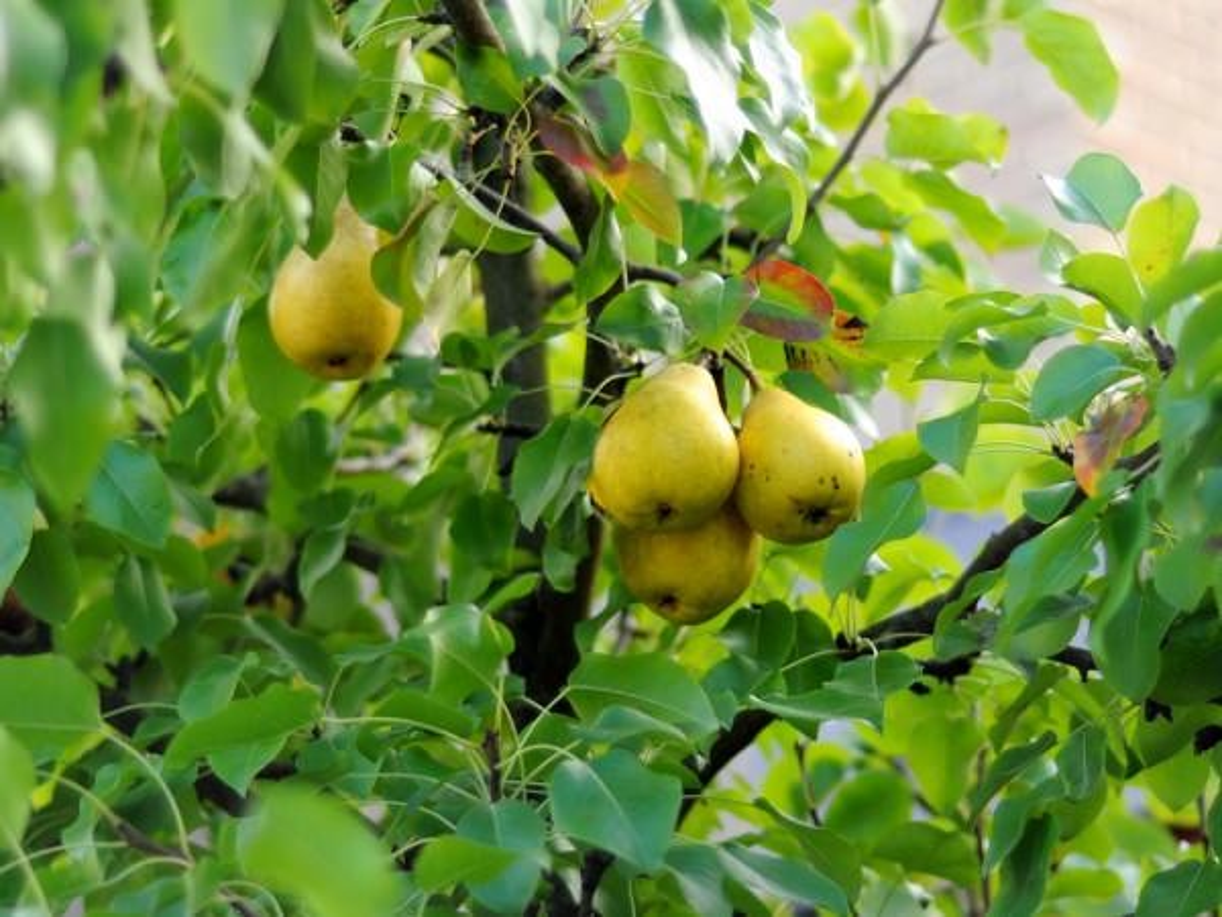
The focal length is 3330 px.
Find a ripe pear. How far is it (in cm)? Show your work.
Location: (335, 304)
Edge pixels: (328, 378), (343, 202)
Apparent size = √((343 - 328)² + (378 - 202)²) = 177 px
Physical size ≈ 8.6 cm
Distance from the camera = focal length · physical size / apparent size = 3330 · 8.6 / 177 = 161.8 cm
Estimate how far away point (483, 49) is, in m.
1.53
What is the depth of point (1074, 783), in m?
1.47
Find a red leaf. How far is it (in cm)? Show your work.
Location: (1106, 439)
Edge pixels: (1078, 486), (1137, 396)
Apparent size = √((1137 - 1078)² + (486 - 396)²) = 108 px
Physical size ≈ 4.5 cm
Distance from the camera = focal length · physical size / apparent size = 3330 · 4.5 / 108 = 138.8 cm
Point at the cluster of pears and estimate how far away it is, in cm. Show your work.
Location: (715, 488)
Edge pixels: (614, 520), (856, 441)
Apparent size = √((856 - 614)² + (520 - 441)²) = 255 px
Physical size ≈ 11.9 cm
Distance from the camera = focal length · physical size / apparent size = 3330 · 11.9 / 255 = 155.4 cm
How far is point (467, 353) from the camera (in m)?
1.78
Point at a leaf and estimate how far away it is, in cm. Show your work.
Location: (850, 691)
Edge pixels: (760, 706), (919, 669)
Apparent size = √((919 - 760)² + (706 - 669)²) = 163 px
Physical size ≈ 7.3 cm
Distance from the camera = focal length · physical size / apparent size = 3330 · 7.3 / 163 = 149.1 cm
